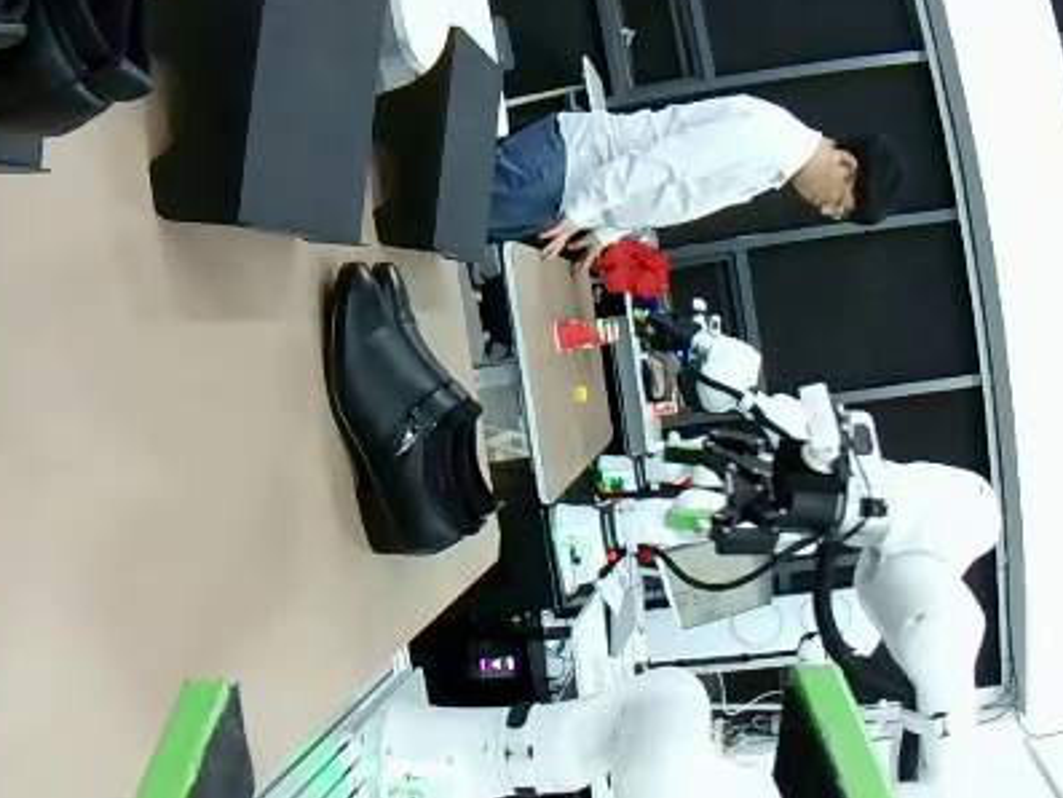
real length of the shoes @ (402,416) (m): 0.267
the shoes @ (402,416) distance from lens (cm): 83.9
